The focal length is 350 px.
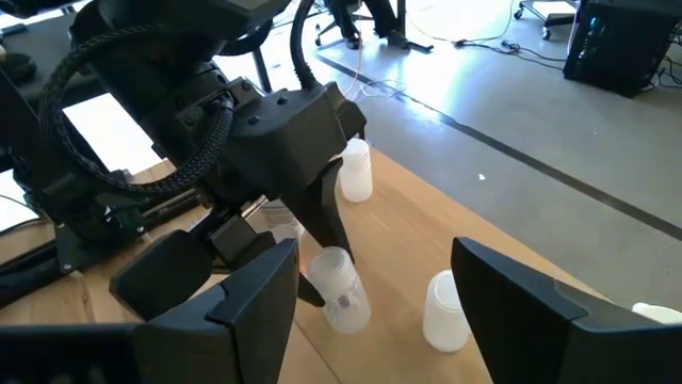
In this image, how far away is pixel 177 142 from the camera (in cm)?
20.3

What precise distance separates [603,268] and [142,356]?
5.454 ft

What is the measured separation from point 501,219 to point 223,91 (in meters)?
1.55

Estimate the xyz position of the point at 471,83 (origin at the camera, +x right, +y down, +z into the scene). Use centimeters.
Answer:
(87.5, -77.6, 243.9)

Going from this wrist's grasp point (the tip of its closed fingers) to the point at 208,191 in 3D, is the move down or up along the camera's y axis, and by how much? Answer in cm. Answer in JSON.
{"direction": "up", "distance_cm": 1.9}

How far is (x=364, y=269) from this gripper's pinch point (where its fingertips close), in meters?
0.20

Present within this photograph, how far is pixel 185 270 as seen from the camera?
7.10 inches

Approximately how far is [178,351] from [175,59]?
7.71 inches

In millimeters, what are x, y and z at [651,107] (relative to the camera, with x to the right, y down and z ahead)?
(1820, -515, 2047)

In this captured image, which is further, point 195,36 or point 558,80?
point 558,80

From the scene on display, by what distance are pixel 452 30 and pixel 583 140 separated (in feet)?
5.53

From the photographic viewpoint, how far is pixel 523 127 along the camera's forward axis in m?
2.02

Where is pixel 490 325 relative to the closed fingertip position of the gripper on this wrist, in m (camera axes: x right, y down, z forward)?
(0.024, 0.014, -0.026)

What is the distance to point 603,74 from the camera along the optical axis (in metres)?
2.26

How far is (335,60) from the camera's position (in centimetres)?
291.5

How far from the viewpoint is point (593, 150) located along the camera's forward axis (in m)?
1.82

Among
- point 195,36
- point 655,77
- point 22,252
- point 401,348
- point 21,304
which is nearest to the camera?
point 195,36

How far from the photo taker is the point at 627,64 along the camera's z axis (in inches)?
85.16

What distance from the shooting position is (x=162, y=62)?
0.639ft

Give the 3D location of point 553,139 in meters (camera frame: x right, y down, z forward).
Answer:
(1.151, -0.302, 1.919)

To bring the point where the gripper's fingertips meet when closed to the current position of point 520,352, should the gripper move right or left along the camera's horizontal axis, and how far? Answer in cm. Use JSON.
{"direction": "right", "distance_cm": 2.6}

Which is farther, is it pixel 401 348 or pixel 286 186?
pixel 401 348

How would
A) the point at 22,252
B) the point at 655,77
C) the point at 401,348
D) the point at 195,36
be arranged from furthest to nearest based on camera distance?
the point at 655,77
the point at 22,252
the point at 401,348
the point at 195,36

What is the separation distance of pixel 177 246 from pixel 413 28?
341.0 cm

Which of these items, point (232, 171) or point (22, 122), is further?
point (22, 122)

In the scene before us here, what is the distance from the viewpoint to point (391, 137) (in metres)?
2.09

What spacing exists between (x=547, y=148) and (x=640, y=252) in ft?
2.29
